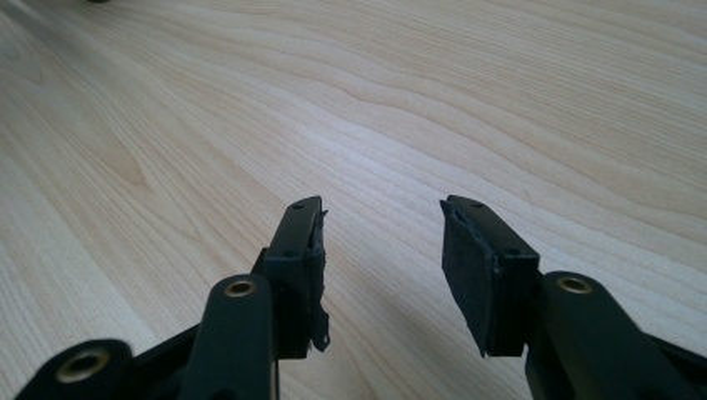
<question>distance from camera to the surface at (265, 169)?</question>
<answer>About 18.0 centimetres.</answer>
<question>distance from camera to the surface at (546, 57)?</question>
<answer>About 19.1 centimetres.</answer>
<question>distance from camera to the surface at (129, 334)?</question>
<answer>About 14.5 centimetres.</answer>
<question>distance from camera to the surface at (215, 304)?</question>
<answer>About 6.3 centimetres.</answer>
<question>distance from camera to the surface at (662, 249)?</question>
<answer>About 13.2 centimetres.</answer>
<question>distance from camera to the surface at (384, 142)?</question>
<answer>About 17.7 centimetres.</answer>
